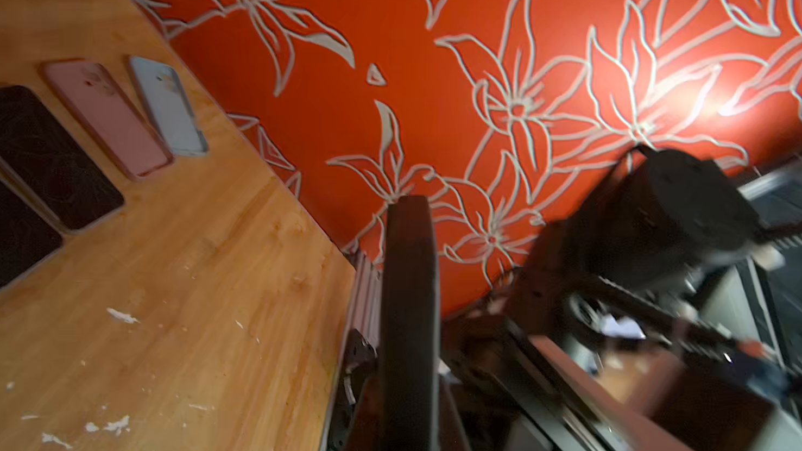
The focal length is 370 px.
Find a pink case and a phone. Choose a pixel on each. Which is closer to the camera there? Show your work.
Pink case: at (82, 83), depth ~ 43.8 cm
Phone: at (3, 117), depth ~ 34.6 cm
Compare the depths: 34.6 < 43.8
Closer: phone
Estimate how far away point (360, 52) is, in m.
0.688
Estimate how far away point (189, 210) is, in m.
0.491
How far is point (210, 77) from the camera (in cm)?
71.8
